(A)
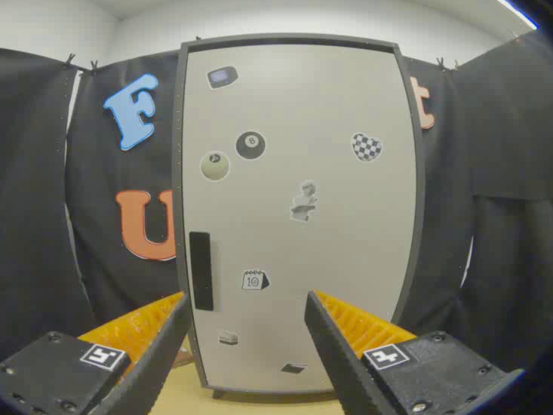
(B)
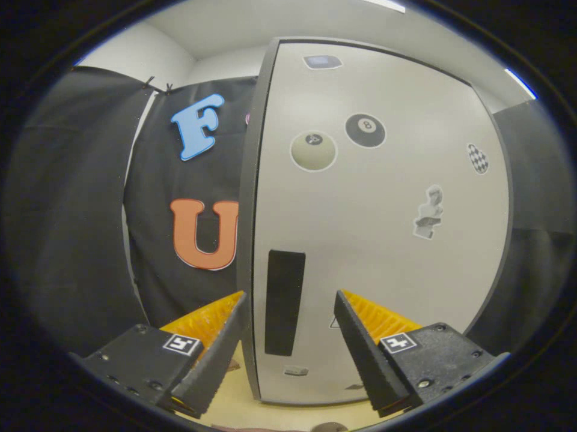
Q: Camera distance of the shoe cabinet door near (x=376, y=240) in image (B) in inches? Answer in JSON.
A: {"estimate_in": 7.1}
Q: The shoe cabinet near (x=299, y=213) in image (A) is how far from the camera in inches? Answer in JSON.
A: {"estimate_in": 13.5}
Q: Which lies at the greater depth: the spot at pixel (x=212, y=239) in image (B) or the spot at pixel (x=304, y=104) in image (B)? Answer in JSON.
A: {"estimate": "spot at pixel (x=212, y=239) in image (B)"}
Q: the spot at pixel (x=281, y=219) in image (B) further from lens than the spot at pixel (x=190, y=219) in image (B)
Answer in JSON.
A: {"estimate": false}
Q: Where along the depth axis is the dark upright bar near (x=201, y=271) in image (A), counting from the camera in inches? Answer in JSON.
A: {"estimate_in": 13.9}
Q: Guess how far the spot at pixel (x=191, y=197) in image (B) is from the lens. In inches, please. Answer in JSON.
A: {"estimate_in": 28.0}
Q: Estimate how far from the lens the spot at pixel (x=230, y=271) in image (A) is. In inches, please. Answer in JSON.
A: {"estimate_in": 13.9}
